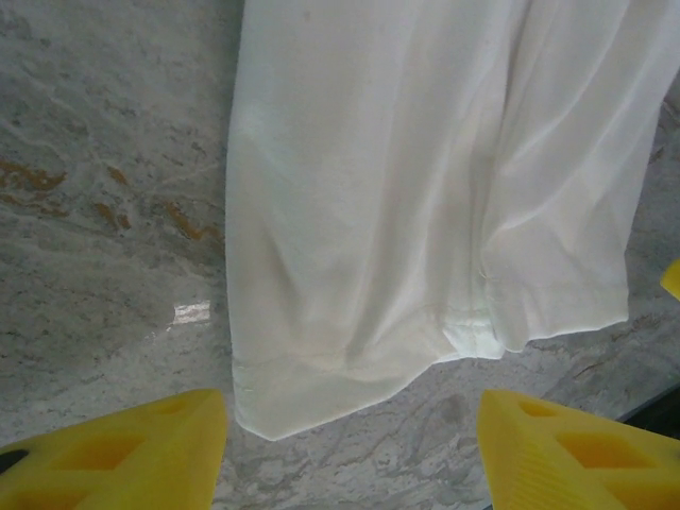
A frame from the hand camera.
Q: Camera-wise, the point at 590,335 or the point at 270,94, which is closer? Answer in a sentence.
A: For the point at 590,335 versus the point at 270,94, closer to the camera is the point at 270,94.
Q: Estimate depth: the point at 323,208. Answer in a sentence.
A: Looking through the camera, the point at 323,208 is about 112 mm away.
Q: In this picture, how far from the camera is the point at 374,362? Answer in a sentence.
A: The point at 374,362 has a depth from the camera of 141 mm.
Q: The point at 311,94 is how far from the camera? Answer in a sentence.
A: The point at 311,94 has a depth from the camera of 103 mm.
